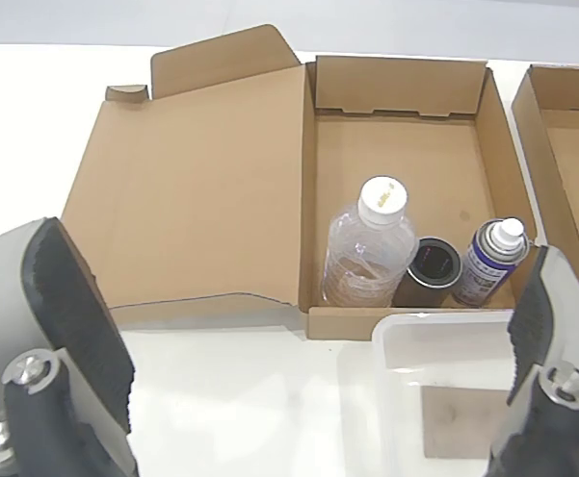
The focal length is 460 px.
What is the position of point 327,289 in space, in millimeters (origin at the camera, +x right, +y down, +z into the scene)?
(36, 49, 438)

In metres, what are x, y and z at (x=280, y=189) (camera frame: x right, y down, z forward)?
(-0.008, -0.047, 0.449)

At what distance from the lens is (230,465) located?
38.3 cm

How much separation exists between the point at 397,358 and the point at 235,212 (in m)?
0.202

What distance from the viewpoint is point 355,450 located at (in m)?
0.386

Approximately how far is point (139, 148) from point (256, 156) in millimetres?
160

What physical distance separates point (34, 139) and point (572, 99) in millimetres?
682

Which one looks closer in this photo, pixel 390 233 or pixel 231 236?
pixel 390 233

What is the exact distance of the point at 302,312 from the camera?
1.280 feet

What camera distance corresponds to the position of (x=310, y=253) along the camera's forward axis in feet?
1.533

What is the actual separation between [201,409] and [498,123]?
425 mm

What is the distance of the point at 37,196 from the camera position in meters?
0.530

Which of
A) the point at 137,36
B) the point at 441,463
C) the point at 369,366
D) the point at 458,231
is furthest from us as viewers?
the point at 137,36

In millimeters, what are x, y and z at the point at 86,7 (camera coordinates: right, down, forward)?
(-971, -1104, 2160)

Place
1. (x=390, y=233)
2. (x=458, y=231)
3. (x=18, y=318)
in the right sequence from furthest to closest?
(x=458, y=231) → (x=390, y=233) → (x=18, y=318)

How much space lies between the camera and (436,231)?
489 mm

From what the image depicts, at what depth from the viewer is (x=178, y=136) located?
0.541 metres

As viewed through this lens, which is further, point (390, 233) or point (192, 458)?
point (192, 458)

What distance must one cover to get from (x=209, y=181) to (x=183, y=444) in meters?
0.251

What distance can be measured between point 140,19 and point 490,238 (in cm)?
215.6

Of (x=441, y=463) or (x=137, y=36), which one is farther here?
(x=137, y=36)

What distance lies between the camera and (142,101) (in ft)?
1.939

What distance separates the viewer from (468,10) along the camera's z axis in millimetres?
2051
